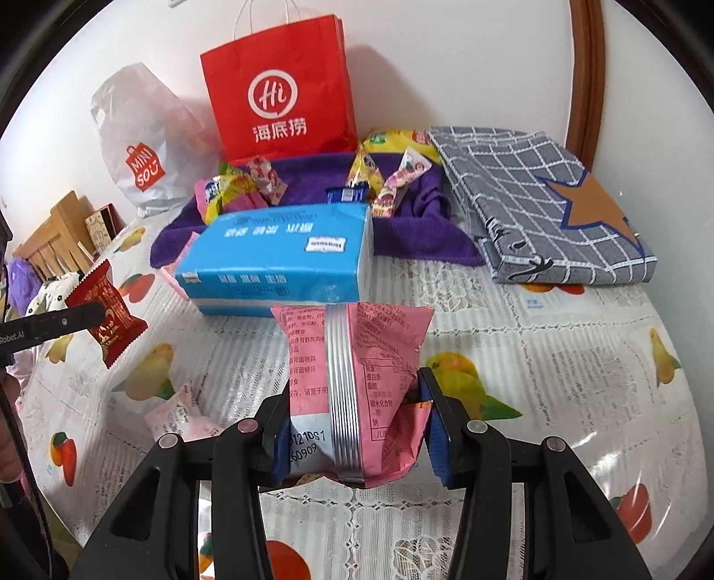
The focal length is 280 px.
**Depth of point (228, 292) from the viewer?**
19.6 cm.

**Taking point (184, 246) as the closer one, how much farther is point (420, 110)?**
14.1 cm.

**Tell me by how much point (581, 170) is farther from the camera than point (437, 343).**
10.5 cm.

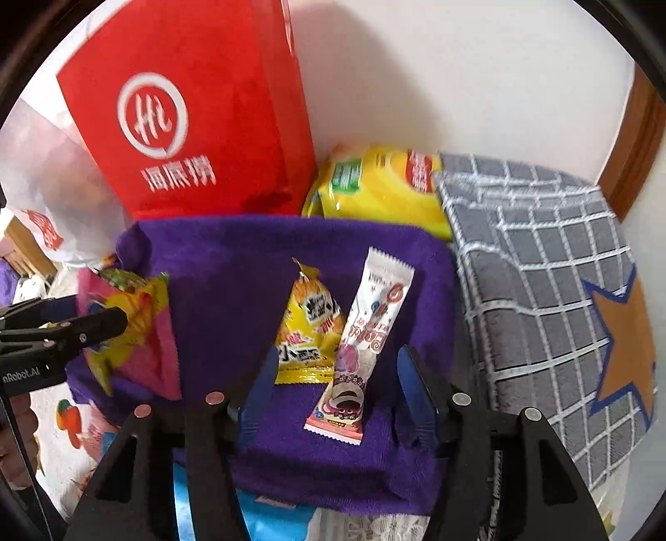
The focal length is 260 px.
**Depth of point (335, 200) from the viewer?**
21.9 cm.

**Taking point (476, 167) as the closer one, how much farther is point (448, 139)?**
4.6 cm.

